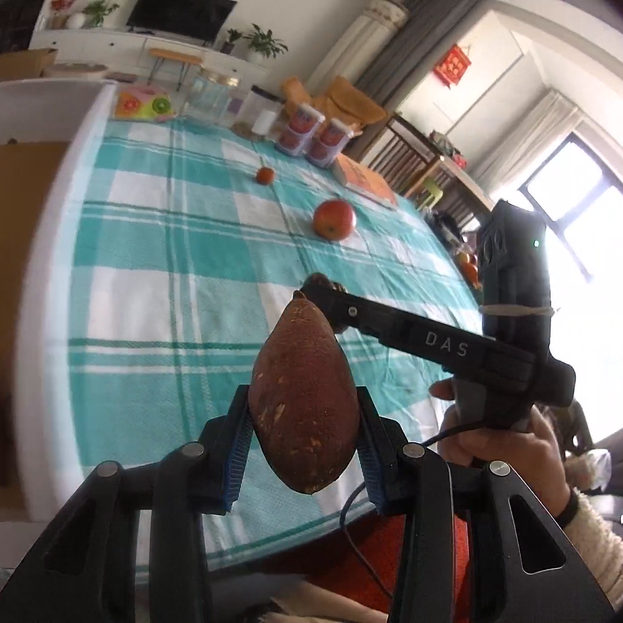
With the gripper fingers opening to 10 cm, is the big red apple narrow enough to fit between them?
Yep

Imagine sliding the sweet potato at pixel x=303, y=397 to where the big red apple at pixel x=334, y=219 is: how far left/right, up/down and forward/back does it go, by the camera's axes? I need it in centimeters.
right: 5.1, then up: 17.4, then forward: 33.1

